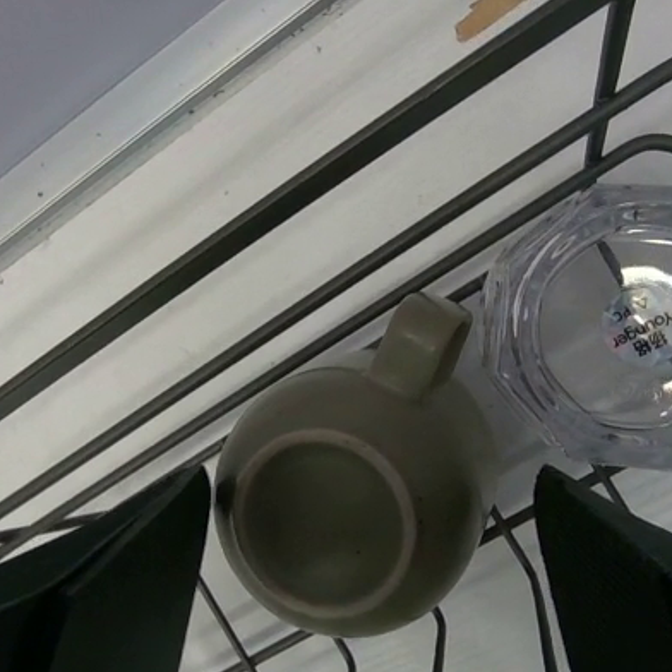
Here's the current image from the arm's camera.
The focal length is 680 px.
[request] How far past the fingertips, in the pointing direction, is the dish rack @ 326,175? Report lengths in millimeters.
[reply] 10 millimeters
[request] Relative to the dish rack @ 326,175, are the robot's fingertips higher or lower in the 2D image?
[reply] lower
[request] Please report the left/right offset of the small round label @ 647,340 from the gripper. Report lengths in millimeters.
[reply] 46 millimeters to the right
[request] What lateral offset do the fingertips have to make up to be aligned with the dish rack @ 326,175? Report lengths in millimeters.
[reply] 6 millimeters to the left
